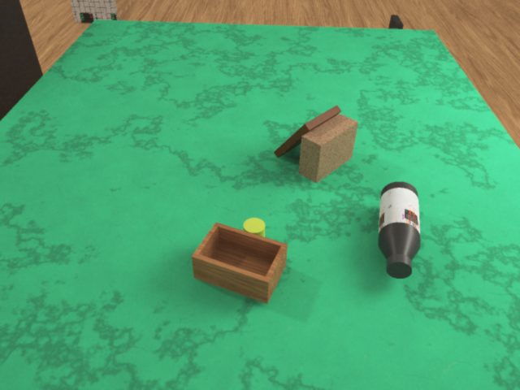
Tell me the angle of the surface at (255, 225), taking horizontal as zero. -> 0°.
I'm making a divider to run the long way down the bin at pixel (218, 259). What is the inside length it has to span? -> 0.086 m.
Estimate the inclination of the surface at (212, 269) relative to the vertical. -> 0°.
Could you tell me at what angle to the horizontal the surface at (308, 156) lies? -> 90°.
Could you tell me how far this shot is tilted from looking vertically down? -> 50°.
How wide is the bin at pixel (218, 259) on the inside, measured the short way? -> 0.052 m.
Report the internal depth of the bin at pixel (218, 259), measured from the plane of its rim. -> 0.034 m.
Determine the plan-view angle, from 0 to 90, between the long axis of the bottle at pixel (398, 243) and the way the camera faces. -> 13°.
